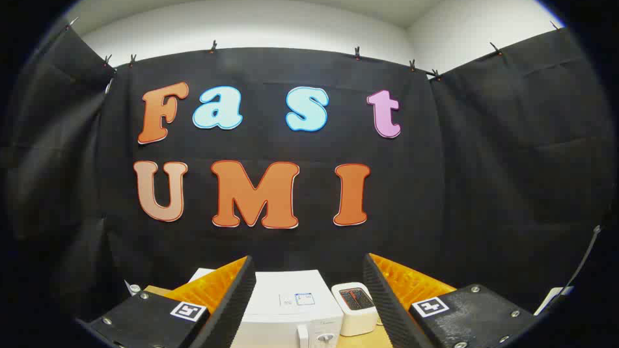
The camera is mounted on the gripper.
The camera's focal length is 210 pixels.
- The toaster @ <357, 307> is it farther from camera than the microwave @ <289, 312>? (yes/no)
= yes
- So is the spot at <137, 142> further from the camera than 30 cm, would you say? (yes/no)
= yes
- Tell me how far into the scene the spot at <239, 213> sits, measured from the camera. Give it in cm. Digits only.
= 79.6
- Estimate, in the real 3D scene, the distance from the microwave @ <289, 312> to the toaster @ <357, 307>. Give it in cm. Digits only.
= 21.2
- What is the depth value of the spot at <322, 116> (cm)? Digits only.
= 87.7
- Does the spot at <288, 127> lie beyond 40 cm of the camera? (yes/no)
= yes
